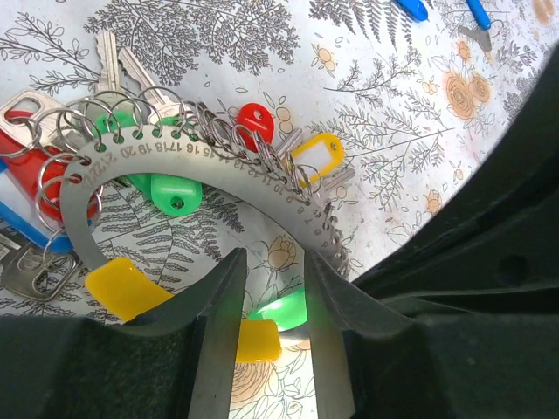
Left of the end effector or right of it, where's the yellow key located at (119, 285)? Left
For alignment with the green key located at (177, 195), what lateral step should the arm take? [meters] Left by 0.04 m
